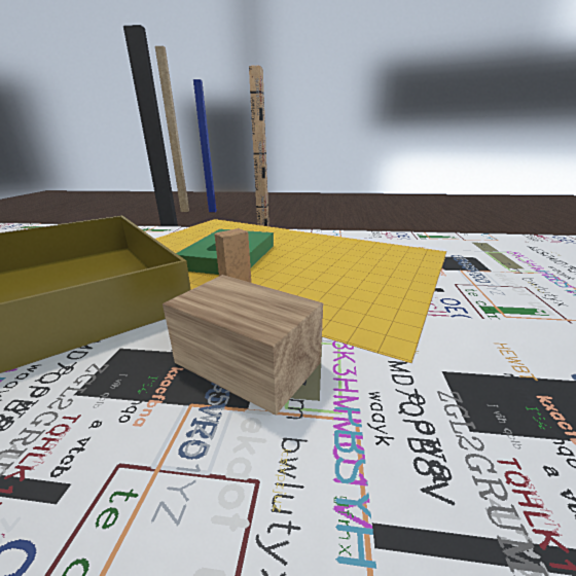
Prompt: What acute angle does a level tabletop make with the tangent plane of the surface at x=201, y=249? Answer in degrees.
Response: 0

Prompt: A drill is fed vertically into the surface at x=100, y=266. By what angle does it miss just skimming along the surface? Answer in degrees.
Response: 90

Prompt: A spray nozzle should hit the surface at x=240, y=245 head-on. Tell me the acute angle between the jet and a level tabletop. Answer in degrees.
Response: 0

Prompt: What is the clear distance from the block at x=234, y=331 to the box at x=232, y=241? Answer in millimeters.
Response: 58

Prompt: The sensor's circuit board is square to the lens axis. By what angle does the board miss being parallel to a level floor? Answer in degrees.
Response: 64

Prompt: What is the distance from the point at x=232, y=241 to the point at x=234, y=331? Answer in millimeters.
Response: 140

